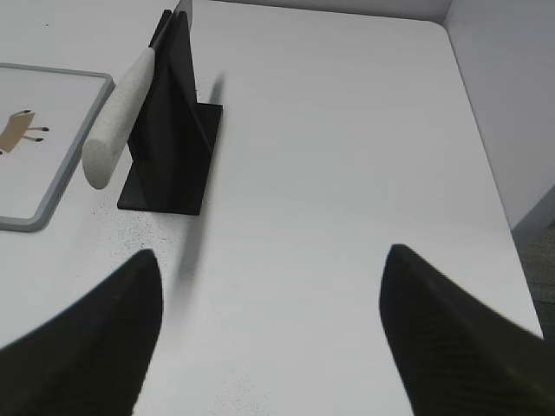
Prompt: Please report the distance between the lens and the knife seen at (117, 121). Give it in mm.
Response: about 272 millimetres

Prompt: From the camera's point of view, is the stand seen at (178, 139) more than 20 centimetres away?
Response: yes

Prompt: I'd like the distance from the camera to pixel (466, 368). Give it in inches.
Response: about 2.9 inches

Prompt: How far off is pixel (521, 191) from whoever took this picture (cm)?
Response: about 41.1 centimetres

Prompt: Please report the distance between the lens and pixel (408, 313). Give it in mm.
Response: about 102 millimetres

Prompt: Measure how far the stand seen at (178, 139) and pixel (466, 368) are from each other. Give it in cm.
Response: about 37.0 centimetres

